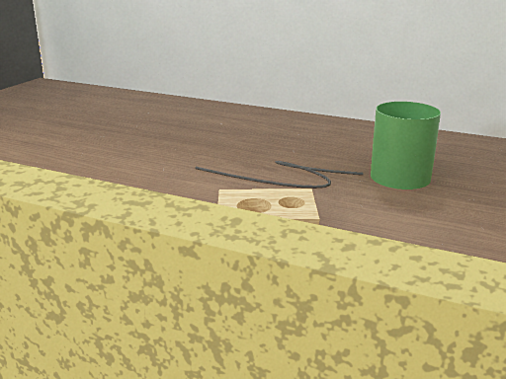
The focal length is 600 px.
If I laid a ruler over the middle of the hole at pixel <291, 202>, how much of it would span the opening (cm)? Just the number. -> 3.4
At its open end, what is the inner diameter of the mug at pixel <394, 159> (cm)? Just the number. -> 8.9
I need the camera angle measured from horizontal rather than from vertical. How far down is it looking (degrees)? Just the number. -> 24
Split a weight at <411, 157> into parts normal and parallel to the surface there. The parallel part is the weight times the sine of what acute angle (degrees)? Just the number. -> 89
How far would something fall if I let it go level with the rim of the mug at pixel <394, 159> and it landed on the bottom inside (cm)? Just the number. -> 10.3
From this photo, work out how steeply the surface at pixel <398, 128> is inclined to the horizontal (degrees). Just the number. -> 90
